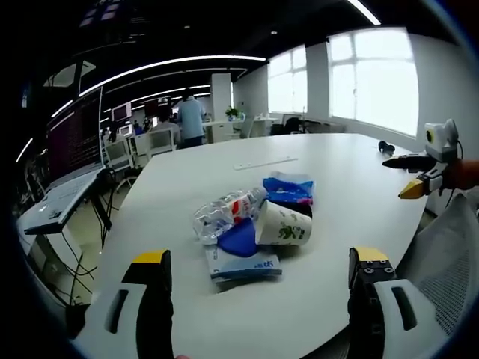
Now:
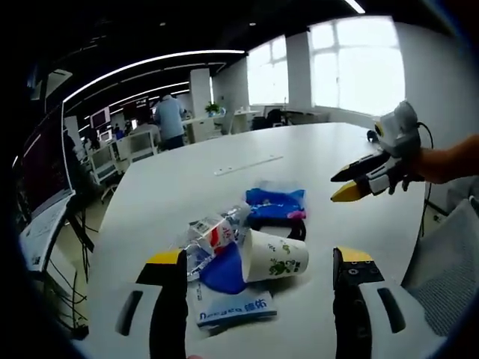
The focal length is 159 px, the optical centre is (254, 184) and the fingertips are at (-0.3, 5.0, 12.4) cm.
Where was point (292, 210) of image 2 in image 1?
[301, 197]
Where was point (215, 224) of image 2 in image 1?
[237, 197]
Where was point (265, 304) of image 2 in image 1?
[272, 265]
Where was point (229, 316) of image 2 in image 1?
[239, 270]
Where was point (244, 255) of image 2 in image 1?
[258, 224]
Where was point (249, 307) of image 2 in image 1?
[258, 266]
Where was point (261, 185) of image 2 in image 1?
[277, 175]
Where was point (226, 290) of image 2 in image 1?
[239, 252]
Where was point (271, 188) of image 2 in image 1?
[285, 178]
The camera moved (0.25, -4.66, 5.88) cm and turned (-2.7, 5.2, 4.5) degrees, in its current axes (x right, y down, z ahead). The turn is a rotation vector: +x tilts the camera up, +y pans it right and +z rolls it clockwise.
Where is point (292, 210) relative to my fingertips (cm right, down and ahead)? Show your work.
In image 1: (301, 197)
Lens distortion: small
Without the rotation = (301, 197) rotated by (2.7, -5.2, -4.5) degrees = (286, 186)
Shift in y = 186 - 210 = -24 px
Pixels from centre = 186 - 184 = 2 px
Depth = (focal length * move down - pixels from centre * move ahead) / shift = (159 * (-4.66) - 2 * 5.88) / (-24) = (-740.94 - 11.76) / (-24) = -752.7 / (-24) = 31.4 cm
Right of the camera ≈ 7.6 cm
Down from the camera ≈ 5.4 cm
From the fingertips = (right, down, depth) - fingertips = (7.6, 5.4, 31.4) - (-0.3, 5.0, 12.4) = (7.9, 0.4, 19.0) cm
Between the fingers? no
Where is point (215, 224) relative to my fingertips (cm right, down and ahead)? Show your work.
In image 1: (237, 197)
Lens distortion: small
Without the rotation = (237, 197) rotated by (2.7, -5.2, -4.5) degrees = (223, 191)
Shift in y = 191 - 224 = -33 px
Pixels from centre = 191 - 184 = 7 px
Depth = (focal length * move down - pixels from centre * move ahead) / shift = (159 * (-4.66) - 7 * 5.88) / (-33) = (-740.94 - 41.16) / (-33) = -782.1 / (-33) = 23.7 cm
Right of the camera ≈ -6.2 cm
Down from the camera ≈ 6.2 cm
From the fingertips = (right, down, depth) - fingertips = (-6.2, 6.2, 23.7) - (-0.3, 5.0, 12.4) = (-5.9, 1.2, 11.3) cm
Between the fingers? no
